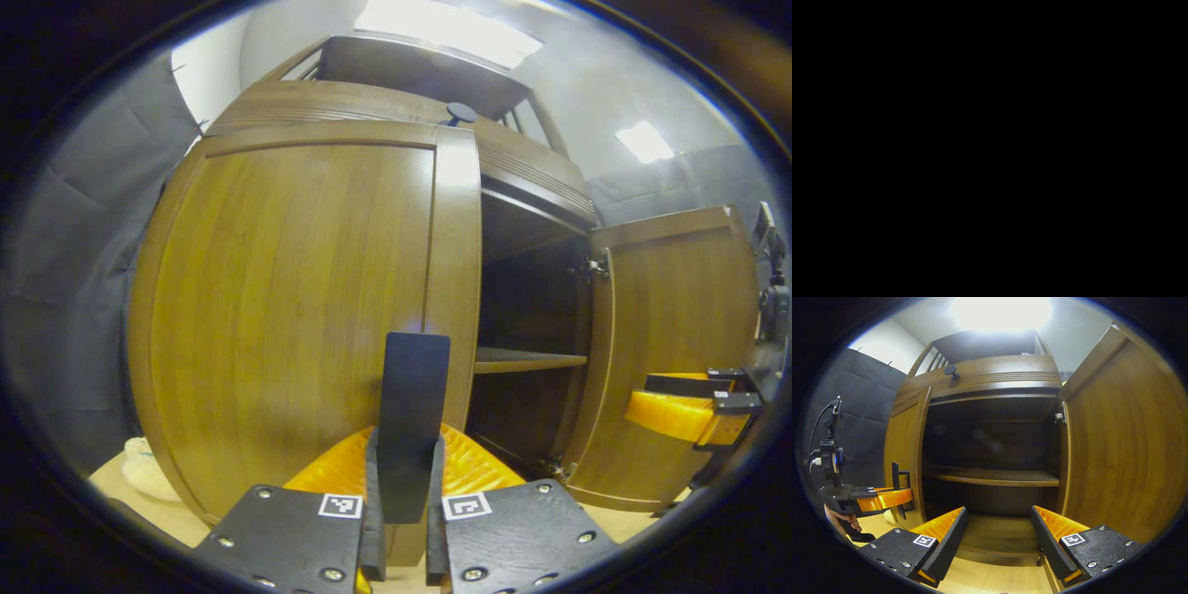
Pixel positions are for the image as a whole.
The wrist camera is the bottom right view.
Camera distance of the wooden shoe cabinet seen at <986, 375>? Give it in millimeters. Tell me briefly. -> Roughly 281 mm.
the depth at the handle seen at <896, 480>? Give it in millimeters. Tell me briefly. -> Depth: 194 mm.
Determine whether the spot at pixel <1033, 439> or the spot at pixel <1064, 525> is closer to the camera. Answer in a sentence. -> I'd say the spot at pixel <1064, 525>.
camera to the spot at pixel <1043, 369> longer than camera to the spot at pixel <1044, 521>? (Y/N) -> Y
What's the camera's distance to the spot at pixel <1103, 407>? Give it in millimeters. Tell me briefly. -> Maybe 124 mm.
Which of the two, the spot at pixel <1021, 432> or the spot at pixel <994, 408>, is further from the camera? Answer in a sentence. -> The spot at pixel <1021, 432> is the more distant one.
